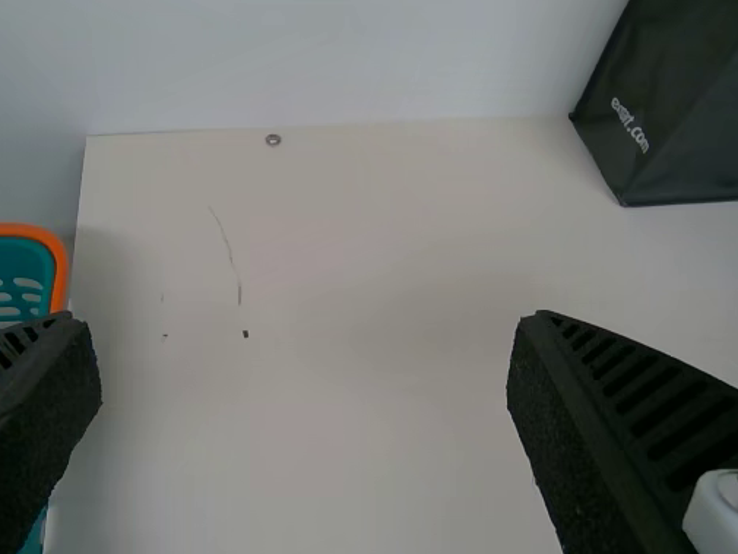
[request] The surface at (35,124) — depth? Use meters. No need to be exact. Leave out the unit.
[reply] 0.49
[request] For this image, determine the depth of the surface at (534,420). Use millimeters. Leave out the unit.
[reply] 104
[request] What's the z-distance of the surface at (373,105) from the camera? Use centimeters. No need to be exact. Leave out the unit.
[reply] 55
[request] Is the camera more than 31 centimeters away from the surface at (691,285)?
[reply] yes
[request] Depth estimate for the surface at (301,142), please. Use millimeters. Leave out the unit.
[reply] 536
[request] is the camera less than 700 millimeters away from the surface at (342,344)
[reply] yes
